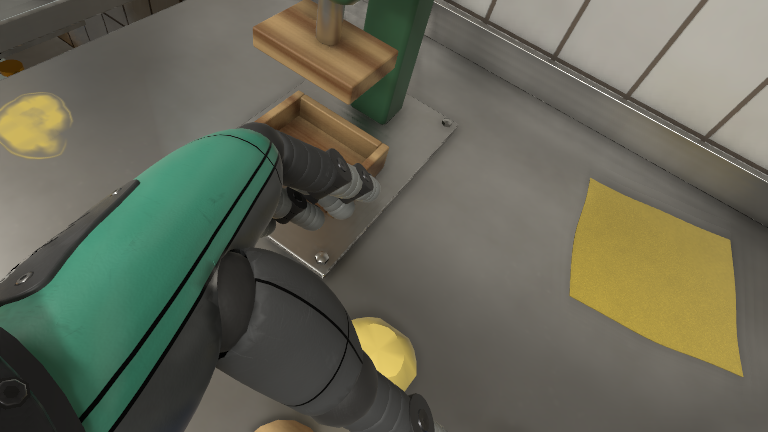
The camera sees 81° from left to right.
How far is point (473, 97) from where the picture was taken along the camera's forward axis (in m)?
0.667

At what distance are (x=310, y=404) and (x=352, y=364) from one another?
0.045 ft

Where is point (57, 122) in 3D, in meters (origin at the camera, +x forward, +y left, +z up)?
(0.493, 0.356, 0.102)

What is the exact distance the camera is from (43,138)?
1.565 feet

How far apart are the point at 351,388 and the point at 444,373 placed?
325 millimetres

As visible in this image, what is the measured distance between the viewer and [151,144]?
1.645 feet

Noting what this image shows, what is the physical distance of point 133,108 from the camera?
1.726 ft

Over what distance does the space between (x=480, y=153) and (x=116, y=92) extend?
0.455 metres

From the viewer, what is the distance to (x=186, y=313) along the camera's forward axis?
0.081m

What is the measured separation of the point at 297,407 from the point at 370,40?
1.174 ft

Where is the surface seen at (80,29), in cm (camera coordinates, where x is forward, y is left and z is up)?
(140.6, 94.6, 58.1)

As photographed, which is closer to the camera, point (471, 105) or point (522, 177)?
point (522, 177)

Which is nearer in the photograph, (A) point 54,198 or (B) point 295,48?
(B) point 295,48

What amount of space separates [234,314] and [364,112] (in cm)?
50.9

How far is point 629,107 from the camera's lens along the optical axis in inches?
24.73

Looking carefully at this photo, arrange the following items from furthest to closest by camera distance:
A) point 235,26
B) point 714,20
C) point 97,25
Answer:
point 97,25 → point 235,26 → point 714,20

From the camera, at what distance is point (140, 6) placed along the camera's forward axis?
115.1 cm

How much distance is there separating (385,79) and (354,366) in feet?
1.492

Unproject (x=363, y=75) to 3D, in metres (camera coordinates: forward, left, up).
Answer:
(0.375, 0.017, 0.117)

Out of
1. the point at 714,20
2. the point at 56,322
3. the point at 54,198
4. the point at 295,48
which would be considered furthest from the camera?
the point at 714,20

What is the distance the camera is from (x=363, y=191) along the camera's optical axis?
20.4 cm

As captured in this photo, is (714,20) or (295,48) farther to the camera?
(714,20)

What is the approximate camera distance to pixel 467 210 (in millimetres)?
538
